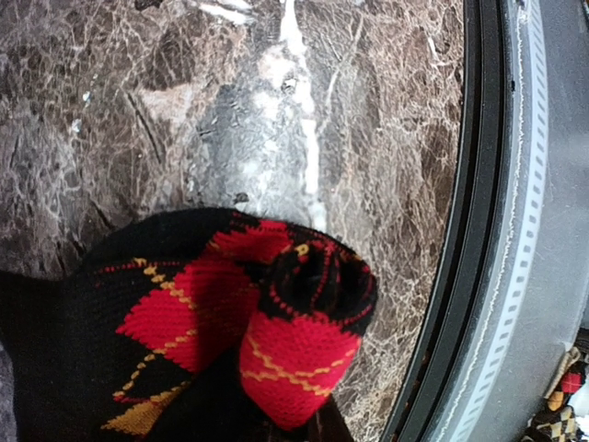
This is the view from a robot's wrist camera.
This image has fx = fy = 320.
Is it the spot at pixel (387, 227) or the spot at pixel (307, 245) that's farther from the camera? the spot at pixel (387, 227)
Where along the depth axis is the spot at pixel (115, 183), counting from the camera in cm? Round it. approximately 8cm
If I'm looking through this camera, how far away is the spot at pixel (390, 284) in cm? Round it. approximately 12cm
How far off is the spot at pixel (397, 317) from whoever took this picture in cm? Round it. approximately 13cm
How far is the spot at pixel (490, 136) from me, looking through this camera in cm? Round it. approximately 15cm
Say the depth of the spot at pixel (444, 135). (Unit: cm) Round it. approximately 13cm
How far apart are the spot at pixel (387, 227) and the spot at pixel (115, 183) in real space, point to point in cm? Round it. approximately 10cm
